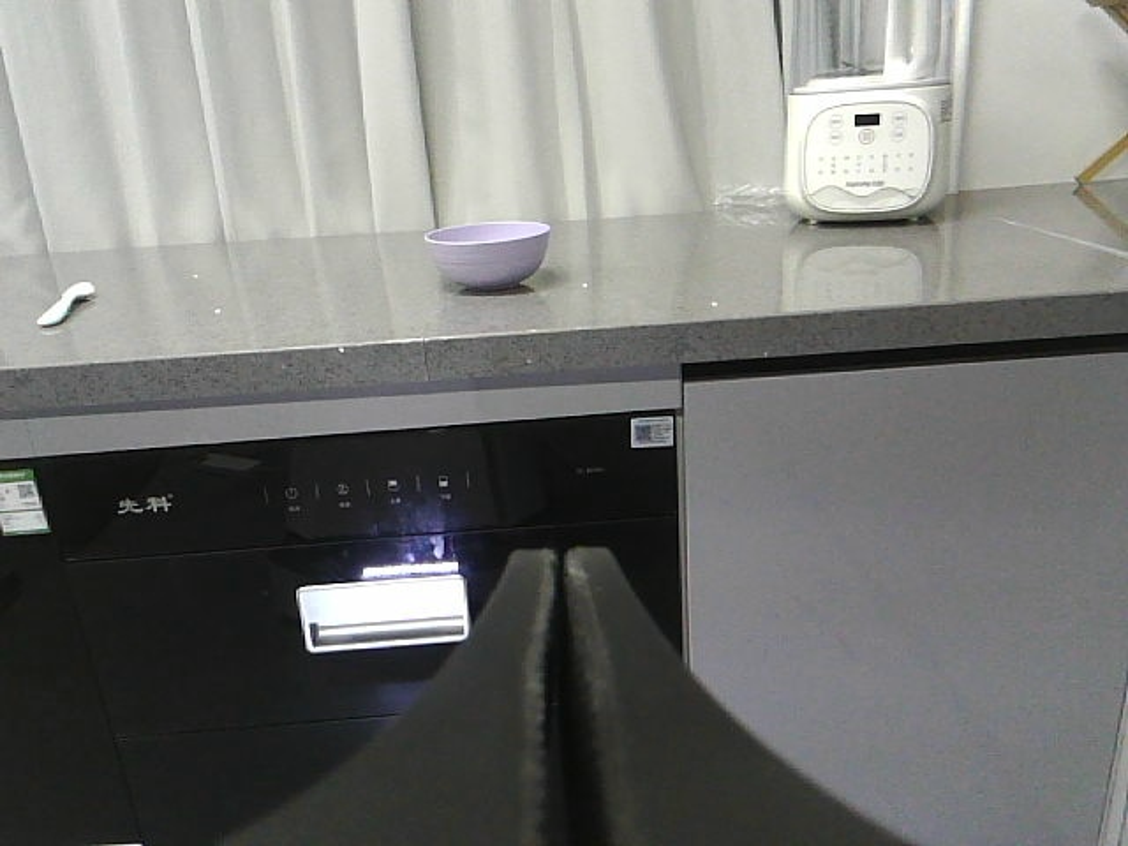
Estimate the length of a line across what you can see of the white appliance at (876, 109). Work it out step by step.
Real span ≈ 19.0 cm
Edge pixels: (788, 108), (950, 111)
Span in pixels = √((950 − 788)² + (111 − 108)²) = 162 px
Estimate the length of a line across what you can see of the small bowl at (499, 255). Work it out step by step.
Real span ≈ 11.5 cm
Edge pixels: (430, 255), (543, 255)
Span in pixels = 543 − 430 = 113 px
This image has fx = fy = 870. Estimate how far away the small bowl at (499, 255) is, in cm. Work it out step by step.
Depth = focal length × real span / span in pixels = 870 × 11.5 / 113 = 88.5 cm
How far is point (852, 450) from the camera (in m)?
0.818
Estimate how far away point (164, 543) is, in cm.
83.6
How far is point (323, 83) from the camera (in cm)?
129.3
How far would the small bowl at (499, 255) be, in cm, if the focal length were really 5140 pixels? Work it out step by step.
Depth = focal length × real span / span in pixels = 5140 × 11.5 / 113 = 523.1 cm
